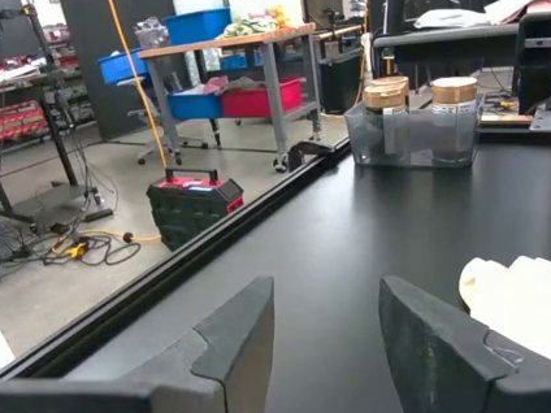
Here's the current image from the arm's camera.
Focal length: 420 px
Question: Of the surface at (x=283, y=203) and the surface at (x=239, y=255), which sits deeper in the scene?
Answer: The surface at (x=283, y=203).

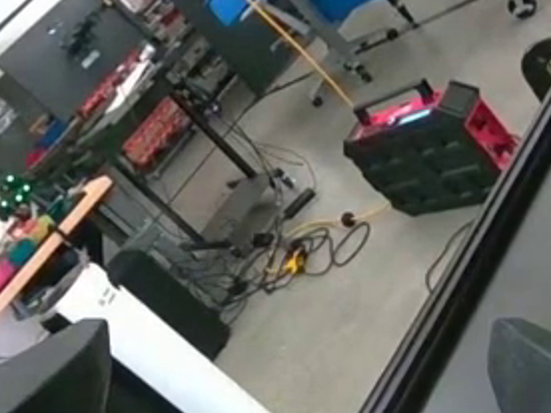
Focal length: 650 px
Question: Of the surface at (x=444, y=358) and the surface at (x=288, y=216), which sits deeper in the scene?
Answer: The surface at (x=288, y=216).

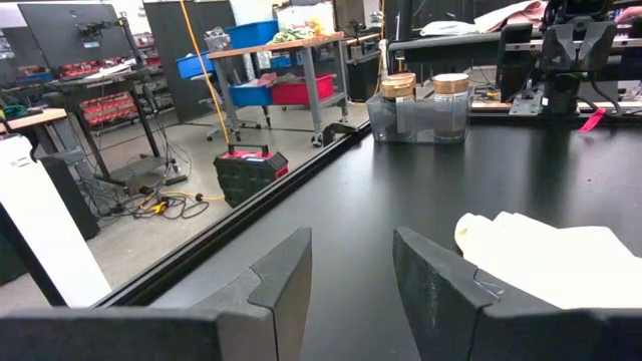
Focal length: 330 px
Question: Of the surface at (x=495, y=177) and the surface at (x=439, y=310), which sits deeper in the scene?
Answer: The surface at (x=495, y=177).

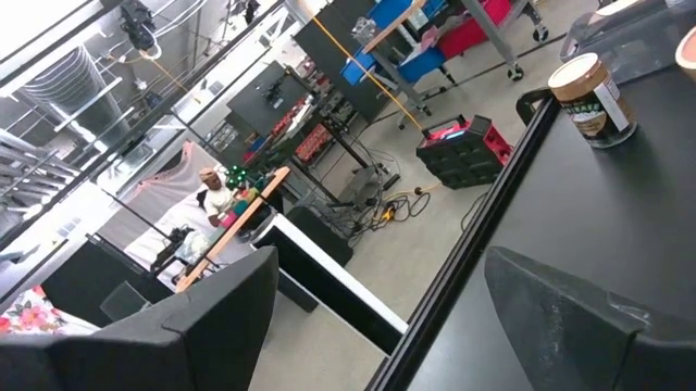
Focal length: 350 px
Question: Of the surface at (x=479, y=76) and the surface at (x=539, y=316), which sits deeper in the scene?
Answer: The surface at (x=479, y=76).

